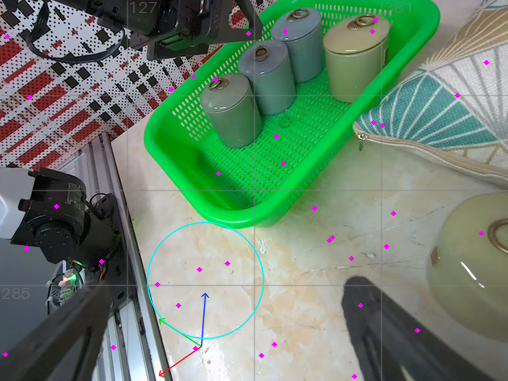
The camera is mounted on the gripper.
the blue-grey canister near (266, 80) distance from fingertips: 0.335m
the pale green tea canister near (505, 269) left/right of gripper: right
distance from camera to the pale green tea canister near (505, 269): 0.158m
